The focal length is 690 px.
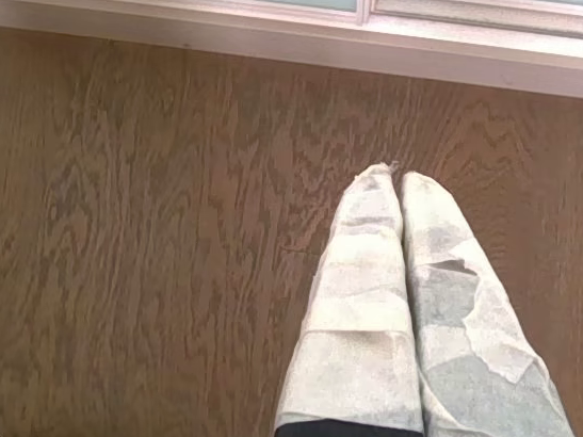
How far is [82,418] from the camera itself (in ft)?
2.29

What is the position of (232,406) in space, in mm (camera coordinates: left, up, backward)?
(58, -190, -694)

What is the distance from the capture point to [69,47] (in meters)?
0.82

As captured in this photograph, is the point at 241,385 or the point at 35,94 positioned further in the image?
the point at 35,94

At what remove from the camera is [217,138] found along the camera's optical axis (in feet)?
2.56

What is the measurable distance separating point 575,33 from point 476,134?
14.7cm

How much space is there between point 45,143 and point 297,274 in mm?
322

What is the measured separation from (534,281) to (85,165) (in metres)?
0.51

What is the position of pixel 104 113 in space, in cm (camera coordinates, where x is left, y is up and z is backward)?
(21.0, 11.9, -79.6)

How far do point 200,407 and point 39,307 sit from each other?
20.2 centimetres

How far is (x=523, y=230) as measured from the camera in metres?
0.73

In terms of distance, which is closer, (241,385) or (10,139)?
(241,385)

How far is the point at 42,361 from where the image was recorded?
718mm

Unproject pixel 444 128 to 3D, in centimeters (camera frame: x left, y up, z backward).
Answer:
(-17.4, 10.1, -76.7)

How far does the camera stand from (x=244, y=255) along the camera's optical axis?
73.9 cm

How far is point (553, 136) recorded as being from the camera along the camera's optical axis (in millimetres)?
757

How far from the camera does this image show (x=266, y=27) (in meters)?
0.75

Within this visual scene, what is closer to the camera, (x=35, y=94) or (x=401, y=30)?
(x=401, y=30)

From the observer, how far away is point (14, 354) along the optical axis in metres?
0.72

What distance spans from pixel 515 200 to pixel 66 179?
1.620 ft

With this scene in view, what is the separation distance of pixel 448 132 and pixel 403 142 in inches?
2.04
